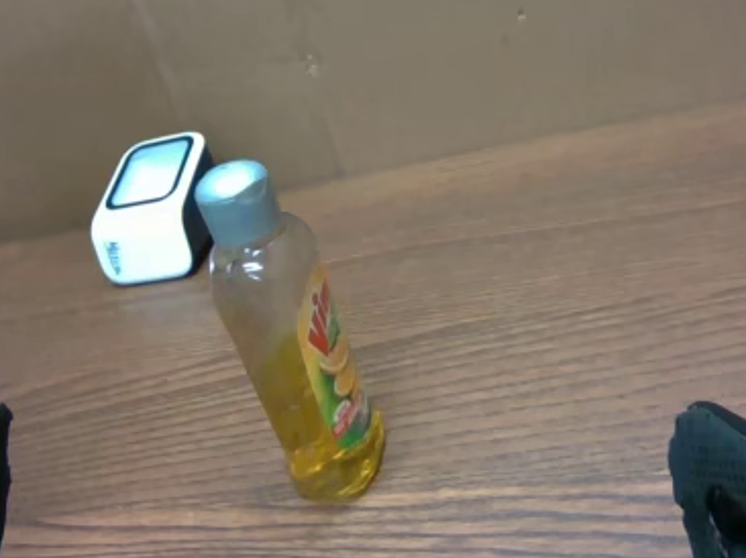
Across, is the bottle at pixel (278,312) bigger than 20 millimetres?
Yep.

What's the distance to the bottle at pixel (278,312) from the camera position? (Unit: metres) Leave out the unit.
0.276

